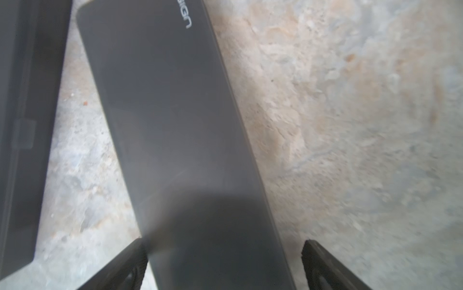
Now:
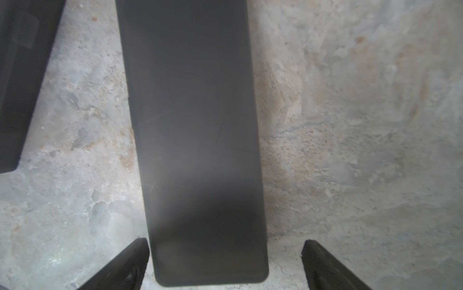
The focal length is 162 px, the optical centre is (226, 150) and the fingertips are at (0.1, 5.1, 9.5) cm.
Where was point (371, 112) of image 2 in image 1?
[383, 128]
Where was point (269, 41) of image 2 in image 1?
[254, 82]
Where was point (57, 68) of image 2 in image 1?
[58, 156]
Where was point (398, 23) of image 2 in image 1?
[387, 31]
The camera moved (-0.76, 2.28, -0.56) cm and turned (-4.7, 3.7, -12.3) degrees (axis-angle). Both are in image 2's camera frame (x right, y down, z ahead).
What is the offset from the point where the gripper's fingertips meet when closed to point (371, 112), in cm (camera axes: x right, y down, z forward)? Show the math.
Same point in image 1: (383, 128)
Lens distortion: small
Corrected for the turn = (383, 128) rotated by (4.7, -3.7, 12.3) degrees = (367, 147)
Shift in y = 147 − 112 = 35 px
Pixels from centre = 147 − 150 = -3 px
Depth = (focal length × move down − pixels from centre × move ahead) / shift = (162 × 2.28 − (-3) × (-0.56)) / 35 = (369.36 − 1.68) / 35 = 367.68 / 35 = 10.5 cm
Right of the camera ≈ 9.4 cm
Down from the camera ≈ -2.3 cm
From the fingertips = (right, down, depth) − fingertips = (9.4, -2.3, 10.5) − (0.1, 5.1, 9.5) = (9.3, -7.4, 1.0) cm
If I closed now, would that point be between the fingertips? no
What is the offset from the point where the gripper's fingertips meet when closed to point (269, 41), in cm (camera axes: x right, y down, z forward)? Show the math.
Same point in image 1: (254, 82)
Lens distortion: small, but non-square pixels can throw off triangulation
Estimated depth ≈ 10.9 cm
Right of the camera ≈ 2.9 cm
Down from the camera ≈ -6.9 cm
From the fingertips = (right, down, depth) − fingertips = (2.9, -6.9, 10.9) − (0.1, 5.1, 9.5) = (2.8, -12.0, 1.4) cm
If I closed now, would that point be between the fingertips? no
